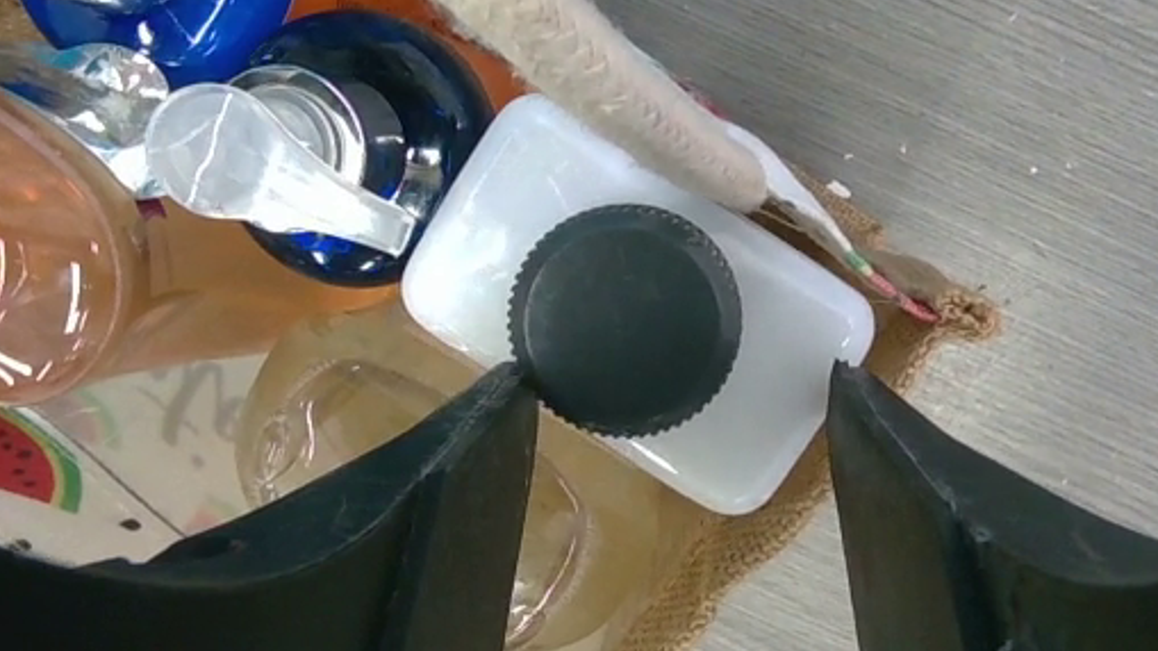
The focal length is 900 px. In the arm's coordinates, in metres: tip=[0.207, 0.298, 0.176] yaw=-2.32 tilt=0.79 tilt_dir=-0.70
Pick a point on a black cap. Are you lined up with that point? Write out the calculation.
Black cap: pixel (626, 297)
Spot straight below the gripper: (680, 385)
Gap right in the image ≈ -0.007 m
Gap up in the image ≈ 0.017 m
Image right, in the arm's axes = (cos(yaw), sin(yaw)) = (cos(-2.32), sin(-2.32)) = (-0.681, -0.732)
Image up, in the arm's axes = (-sin(yaw), cos(yaw)) = (0.732, -0.681)
Move = gap right × image right + gap up × image up = -0.007 × (-0.681, -0.732) + 0.017 × (0.732, -0.681) = (0.017, -0.006) m
Goal = tip + move = (0.207, 0.298) + (0.017, -0.006) = (0.224, 0.292) m
Distance to move = √(0.017² + (-0.006)²) = 0.018 m
Lined up (within 0.02 m)? 0.018 < 0.02, so yes
